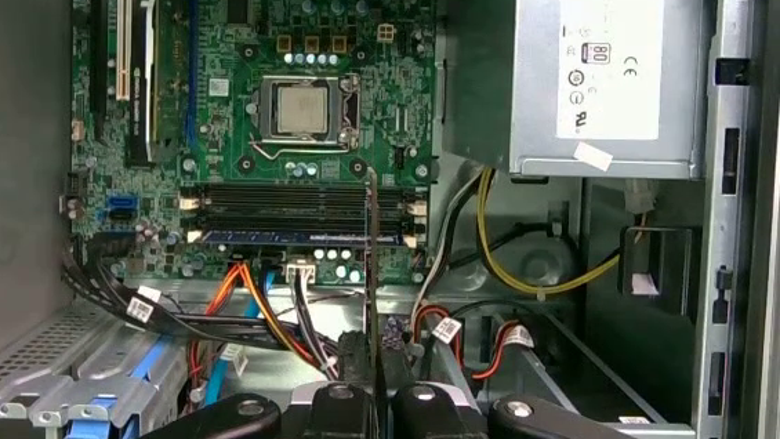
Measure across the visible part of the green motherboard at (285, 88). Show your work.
True size ≈ 24.2 cm
Edge pixels: (73, 83), (432, 93)
Size in pixels = √((432 - 73)² + (93 - 83)²) = 359 px
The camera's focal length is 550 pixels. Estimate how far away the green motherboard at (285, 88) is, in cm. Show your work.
Depth = focal length · true size / size in pixels = 550 · 24.2 / 359 = 37.1 cm
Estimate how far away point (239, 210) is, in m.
0.368
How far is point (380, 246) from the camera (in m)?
0.359
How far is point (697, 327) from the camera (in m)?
0.225
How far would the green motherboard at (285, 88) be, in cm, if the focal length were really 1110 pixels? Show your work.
Depth = focal length · true size / size in pixels = 1110 · 24.2 / 359 = 74.8 cm
